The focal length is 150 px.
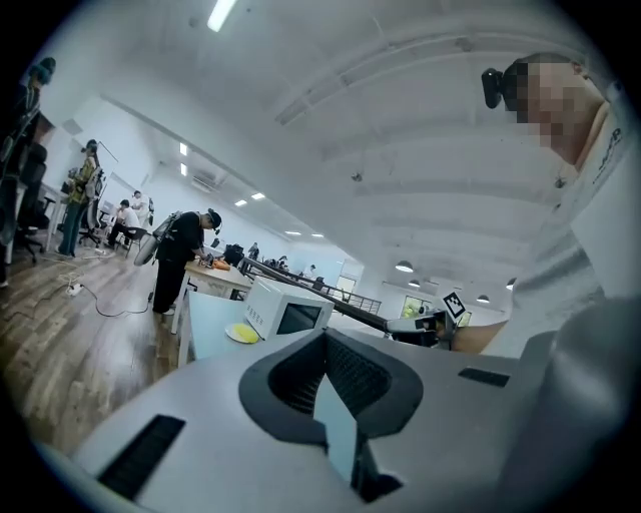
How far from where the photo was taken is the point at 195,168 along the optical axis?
14.342 ft

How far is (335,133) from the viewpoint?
7.691 feet

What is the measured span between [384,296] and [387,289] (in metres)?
0.34

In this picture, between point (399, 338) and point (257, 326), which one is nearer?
point (399, 338)

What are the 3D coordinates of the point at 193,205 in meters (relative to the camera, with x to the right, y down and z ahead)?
(-4.978, -1.952, 4.694)

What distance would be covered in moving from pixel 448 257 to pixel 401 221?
247.8 cm

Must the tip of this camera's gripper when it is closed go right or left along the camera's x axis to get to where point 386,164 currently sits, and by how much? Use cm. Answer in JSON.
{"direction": "right", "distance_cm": 130.5}

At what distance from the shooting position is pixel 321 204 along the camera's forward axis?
3353 millimetres

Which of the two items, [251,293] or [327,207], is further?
[327,207]

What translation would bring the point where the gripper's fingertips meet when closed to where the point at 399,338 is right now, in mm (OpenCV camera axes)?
(162, 128, 179)

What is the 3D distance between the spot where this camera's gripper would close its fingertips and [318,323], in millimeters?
810

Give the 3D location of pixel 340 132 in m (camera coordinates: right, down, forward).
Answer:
(0.327, -2.244, 2.297)

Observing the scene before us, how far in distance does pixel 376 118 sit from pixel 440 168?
1525mm

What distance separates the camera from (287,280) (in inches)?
58.63

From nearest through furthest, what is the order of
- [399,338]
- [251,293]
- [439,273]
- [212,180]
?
1. [399,338]
2. [251,293]
3. [212,180]
4. [439,273]

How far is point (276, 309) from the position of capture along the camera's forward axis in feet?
2.04

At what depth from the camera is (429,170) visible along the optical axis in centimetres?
236.9

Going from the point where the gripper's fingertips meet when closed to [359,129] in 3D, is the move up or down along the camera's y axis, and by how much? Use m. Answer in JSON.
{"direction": "up", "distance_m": 2.236}

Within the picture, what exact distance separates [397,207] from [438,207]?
1.06m

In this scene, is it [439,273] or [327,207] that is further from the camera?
[439,273]

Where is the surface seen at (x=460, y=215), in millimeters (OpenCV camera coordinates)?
(3381, -984, 2884)

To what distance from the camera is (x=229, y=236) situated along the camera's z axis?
584.4 centimetres

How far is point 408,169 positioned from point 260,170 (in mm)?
2786

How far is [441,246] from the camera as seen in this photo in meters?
4.29

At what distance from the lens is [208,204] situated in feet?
16.78

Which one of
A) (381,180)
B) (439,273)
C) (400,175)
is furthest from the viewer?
(439,273)

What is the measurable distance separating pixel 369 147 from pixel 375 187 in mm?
1183
